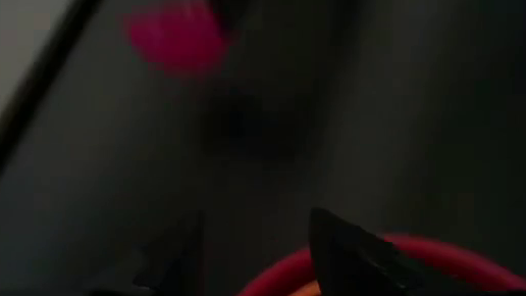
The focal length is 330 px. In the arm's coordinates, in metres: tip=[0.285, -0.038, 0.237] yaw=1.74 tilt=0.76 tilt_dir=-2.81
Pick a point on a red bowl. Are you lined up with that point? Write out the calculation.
Red bowl: pixel (288, 275)
Going straight down, the gripper lands at: (276, 270)
Error right in the image: about 0.009 m
Error up in the image: about -0.003 m
Image right, in the arm's axes = (cos(yaw), sin(yaw)) = (cos(1.74), sin(1.74)) = (-0.168, 0.986)
Image up, in the arm's axes = (-sin(yaw), cos(yaw)) = (-0.986, -0.168)
Move = error right * image right + error up * image up = 0.009 * (-0.168, 0.986) + (-0.003) * (-0.986, -0.168) = (0.001, 0.009) m
New position = tip + move = (0.285, -0.038) + (0.001, 0.009) = (0.286, -0.029) m
Length of the move = sqrt(0.001^2 + 0.009^2) = 0.009 m
Lined up (within 0.02 m)? 0.009 < 0.02, so yes
